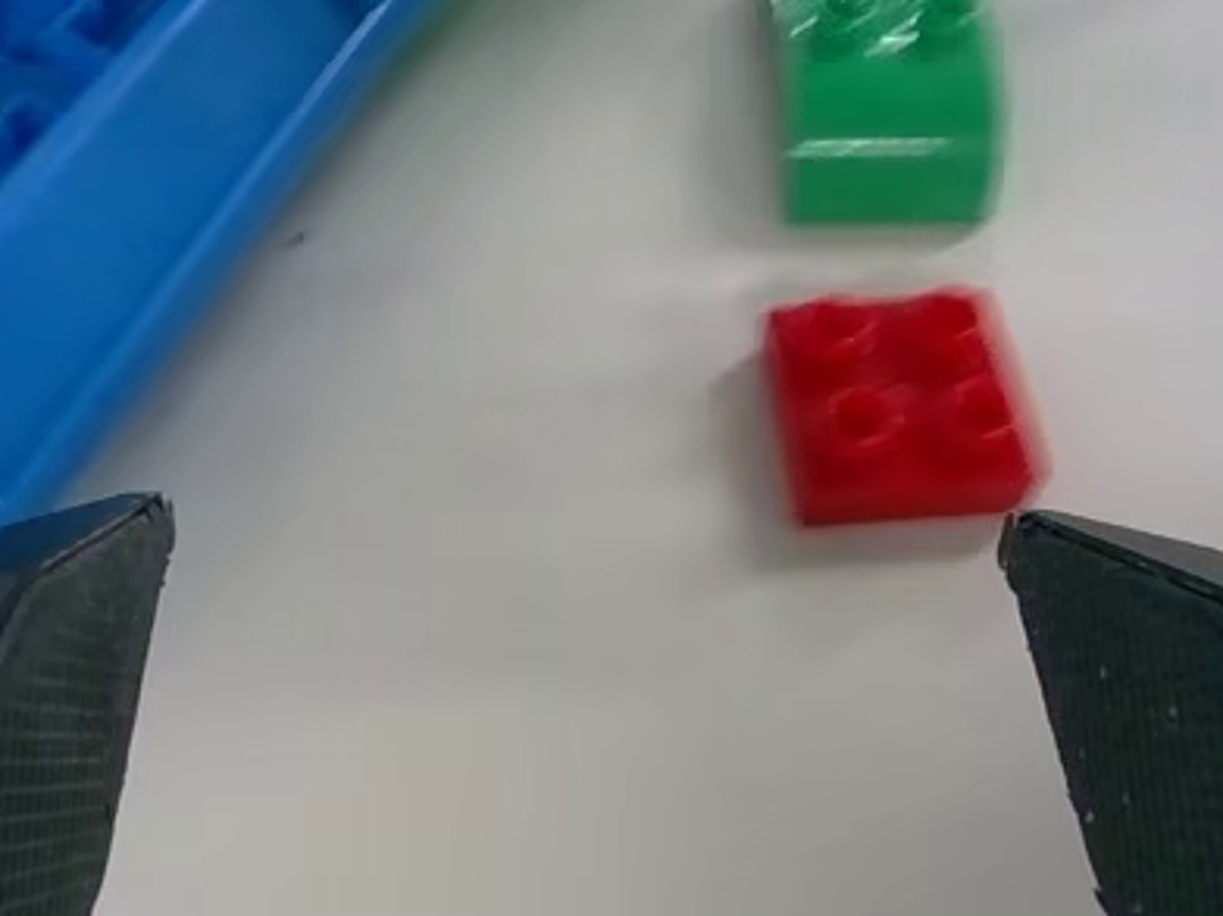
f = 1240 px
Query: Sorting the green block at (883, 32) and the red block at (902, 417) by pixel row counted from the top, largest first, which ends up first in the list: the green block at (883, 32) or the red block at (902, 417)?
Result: The red block.
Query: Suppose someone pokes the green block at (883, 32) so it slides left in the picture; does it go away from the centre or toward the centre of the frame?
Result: Toward the centre.
